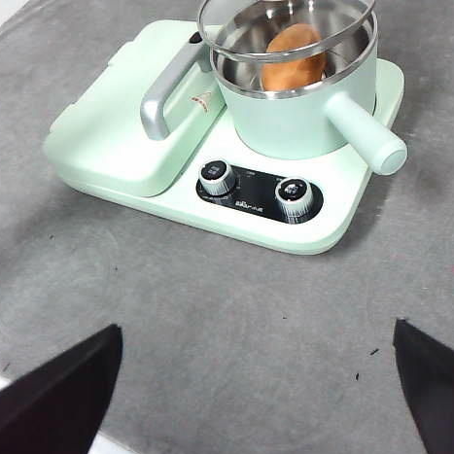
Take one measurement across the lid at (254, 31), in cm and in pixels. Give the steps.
Actual size ≈ 14.2 cm
Endpoints: (200, 31), (354, 31)
Size in pixels = 354 - 200 = 154 px
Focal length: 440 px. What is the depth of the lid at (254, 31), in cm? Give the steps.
Depth = focal length × actual size / size in pixels = 440 × 14.2 / 154 = 40.6 cm
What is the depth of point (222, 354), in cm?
40.2
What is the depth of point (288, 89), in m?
0.41
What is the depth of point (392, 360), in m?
0.37
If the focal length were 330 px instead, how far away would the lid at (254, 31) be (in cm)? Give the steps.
Depth = focal length × actual size / size in pixels = 330 × 14.2 / 154 = 30.4 cm
